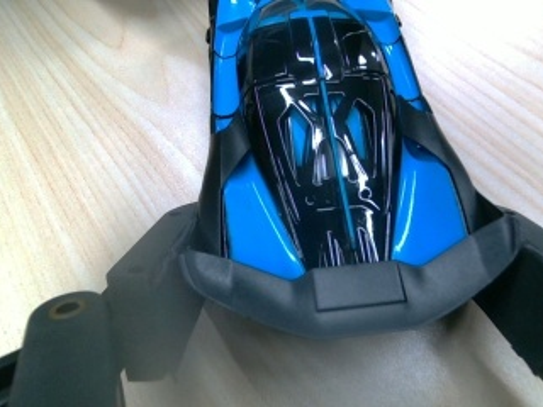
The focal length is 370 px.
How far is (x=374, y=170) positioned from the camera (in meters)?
0.08

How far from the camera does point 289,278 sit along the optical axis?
0.07 meters

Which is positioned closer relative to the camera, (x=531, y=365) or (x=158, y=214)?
(x=531, y=365)

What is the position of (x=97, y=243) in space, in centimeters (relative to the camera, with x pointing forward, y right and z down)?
(11.5, -5.2, 1.2)

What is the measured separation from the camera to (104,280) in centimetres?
10.9

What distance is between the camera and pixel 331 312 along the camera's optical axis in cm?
6.7

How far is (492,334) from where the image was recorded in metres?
0.09

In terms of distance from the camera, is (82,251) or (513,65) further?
(513,65)

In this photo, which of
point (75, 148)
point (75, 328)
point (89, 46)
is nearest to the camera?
point (75, 328)

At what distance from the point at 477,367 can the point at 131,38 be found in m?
0.18

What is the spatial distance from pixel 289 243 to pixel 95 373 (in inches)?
1.68

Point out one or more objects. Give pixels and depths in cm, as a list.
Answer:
- toy car (326,134): 8.9 cm

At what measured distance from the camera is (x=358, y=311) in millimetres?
67

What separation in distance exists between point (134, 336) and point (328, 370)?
0.161ft

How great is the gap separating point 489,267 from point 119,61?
0.509 ft

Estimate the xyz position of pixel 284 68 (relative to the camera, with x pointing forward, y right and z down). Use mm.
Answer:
(100, 4, -36)

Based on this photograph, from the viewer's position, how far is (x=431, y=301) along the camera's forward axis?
66 millimetres

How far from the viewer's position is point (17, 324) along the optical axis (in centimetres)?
10.5
